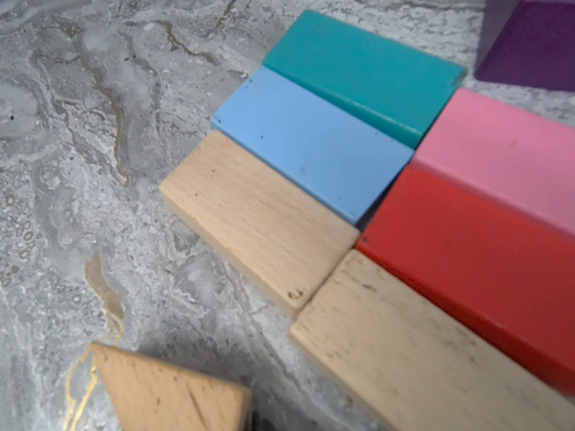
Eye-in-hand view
deeper object, the spot at pixel (189, 145) vs the spot at pixel (102, 417) - the spot at pixel (189, 145)
the spot at pixel (117, 216) distance from viewpoint - 118 millimetres
camera-to-spot at pixel (143, 342) distance - 100 millimetres
